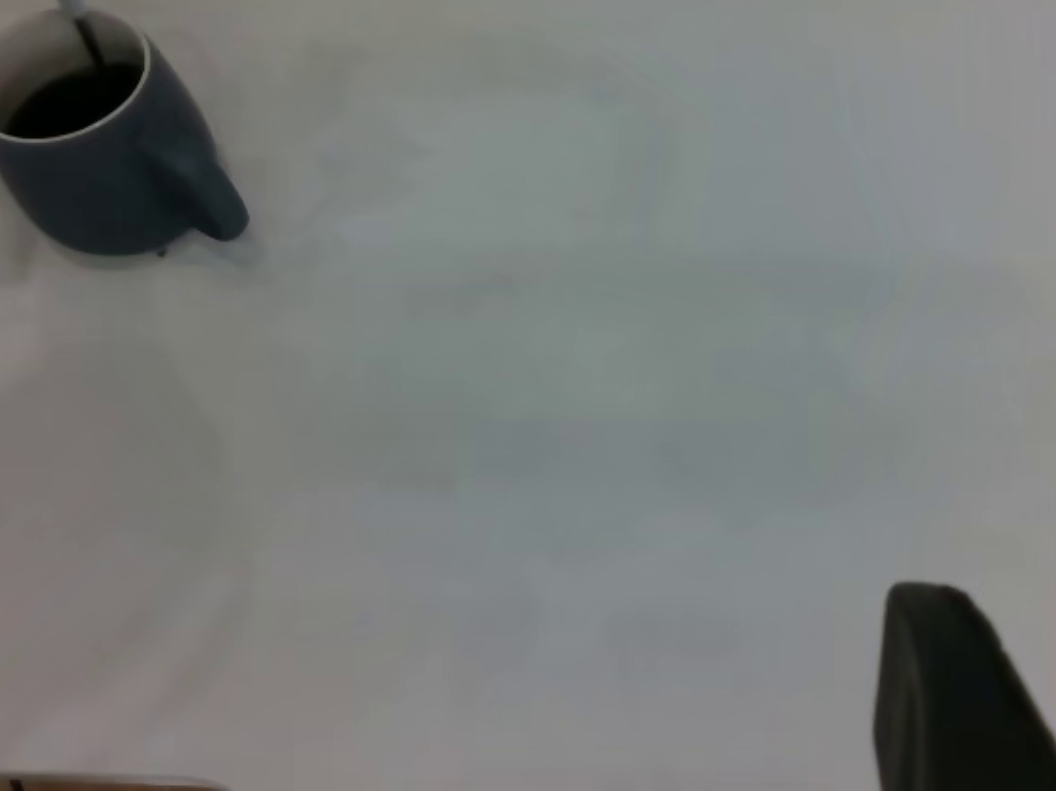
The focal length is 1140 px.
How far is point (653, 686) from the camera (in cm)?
44.8
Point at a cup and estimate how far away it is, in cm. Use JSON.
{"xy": [126, 182], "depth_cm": 50.8}
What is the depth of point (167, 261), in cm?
53.8
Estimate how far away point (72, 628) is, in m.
0.454
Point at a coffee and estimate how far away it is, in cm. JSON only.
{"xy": [79, 98], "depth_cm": 53.0}
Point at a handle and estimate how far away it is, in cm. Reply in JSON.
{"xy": [196, 182], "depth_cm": 51.8}
